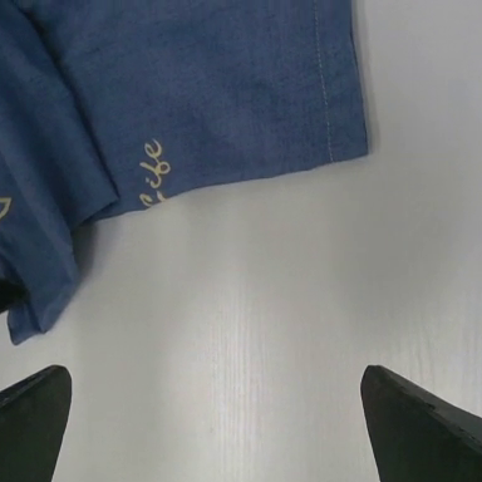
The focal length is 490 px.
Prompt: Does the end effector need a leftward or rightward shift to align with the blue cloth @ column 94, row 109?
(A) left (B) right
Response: (A) left

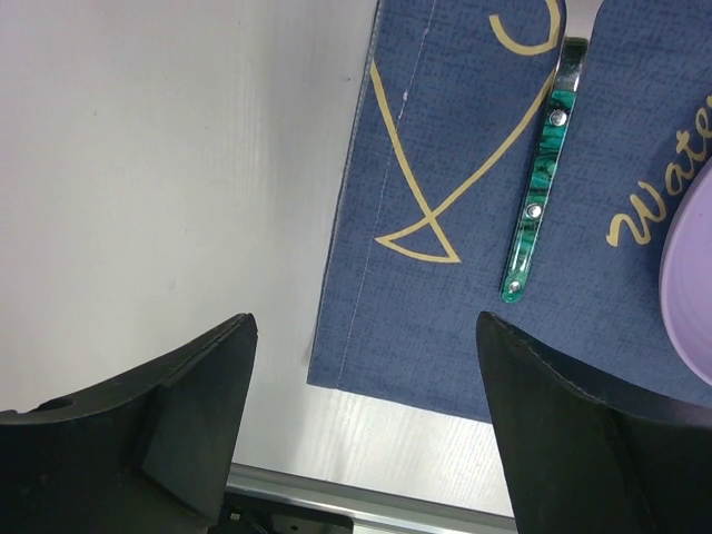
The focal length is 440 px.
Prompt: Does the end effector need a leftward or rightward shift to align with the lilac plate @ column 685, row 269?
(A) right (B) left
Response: (A) right

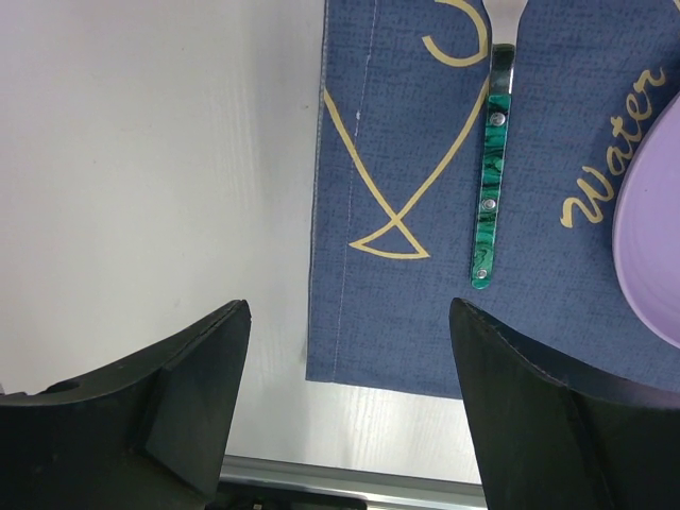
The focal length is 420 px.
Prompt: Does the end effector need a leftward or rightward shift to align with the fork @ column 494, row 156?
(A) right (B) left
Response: (A) right

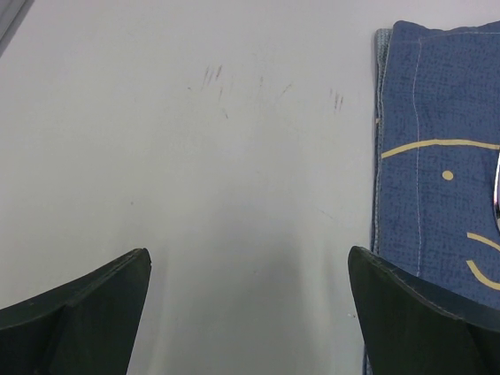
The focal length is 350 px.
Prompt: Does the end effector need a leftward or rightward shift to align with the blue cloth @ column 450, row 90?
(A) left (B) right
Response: (B) right

